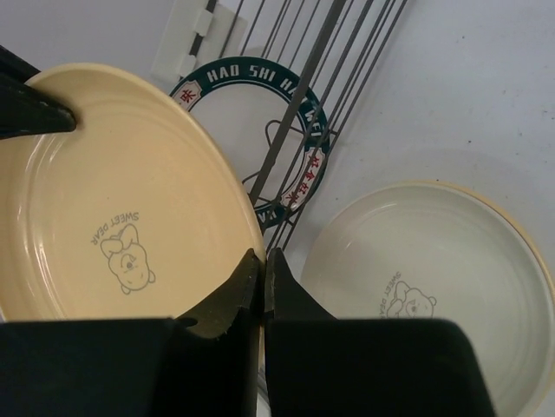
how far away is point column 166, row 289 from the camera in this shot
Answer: The camera is 184mm from point column 166, row 289.
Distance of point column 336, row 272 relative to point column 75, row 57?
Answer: It's about 639mm.
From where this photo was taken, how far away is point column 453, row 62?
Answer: The depth is 303mm.
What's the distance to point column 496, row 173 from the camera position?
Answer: Around 263mm.
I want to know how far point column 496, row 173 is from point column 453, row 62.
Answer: Roughly 111mm in a straight line.
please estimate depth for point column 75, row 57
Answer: I'd estimate 643mm.
